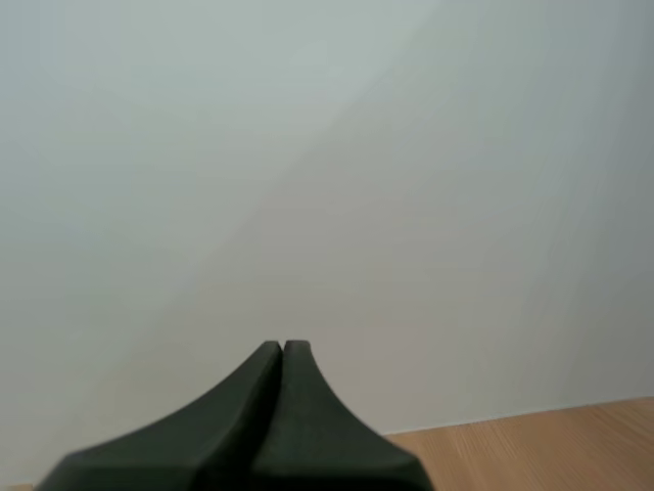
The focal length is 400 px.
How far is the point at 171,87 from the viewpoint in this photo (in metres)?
0.378

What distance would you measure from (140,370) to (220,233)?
0.175m

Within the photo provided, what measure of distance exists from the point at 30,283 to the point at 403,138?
408 millimetres

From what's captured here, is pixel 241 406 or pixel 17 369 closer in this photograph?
pixel 241 406

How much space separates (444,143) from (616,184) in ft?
0.596

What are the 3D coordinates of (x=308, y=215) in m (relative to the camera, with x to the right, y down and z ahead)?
(-0.022, -0.034, 0.398)

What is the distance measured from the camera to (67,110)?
0.378 meters

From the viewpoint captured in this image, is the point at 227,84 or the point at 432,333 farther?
the point at 432,333

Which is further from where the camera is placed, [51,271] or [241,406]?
[51,271]

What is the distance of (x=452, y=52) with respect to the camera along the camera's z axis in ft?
1.233

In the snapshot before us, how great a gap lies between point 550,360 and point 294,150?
13.75 inches

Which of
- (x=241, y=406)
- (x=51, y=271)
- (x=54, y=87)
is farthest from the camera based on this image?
(x=51, y=271)

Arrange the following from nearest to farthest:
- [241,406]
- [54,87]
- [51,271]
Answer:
[241,406] → [54,87] → [51,271]

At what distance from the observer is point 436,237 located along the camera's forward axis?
0.402m

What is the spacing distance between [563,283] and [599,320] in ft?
0.191

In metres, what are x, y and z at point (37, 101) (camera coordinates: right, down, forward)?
(-0.279, -0.141, 0.374)

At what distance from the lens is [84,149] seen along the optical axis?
385 mm

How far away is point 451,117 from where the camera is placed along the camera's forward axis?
1.262ft

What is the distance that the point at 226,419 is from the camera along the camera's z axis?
0.065 m

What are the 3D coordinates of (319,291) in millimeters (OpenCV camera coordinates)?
(-11, 43, 410)

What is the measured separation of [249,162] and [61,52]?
200 millimetres

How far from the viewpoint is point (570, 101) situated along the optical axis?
383 millimetres

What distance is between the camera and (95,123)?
381 mm
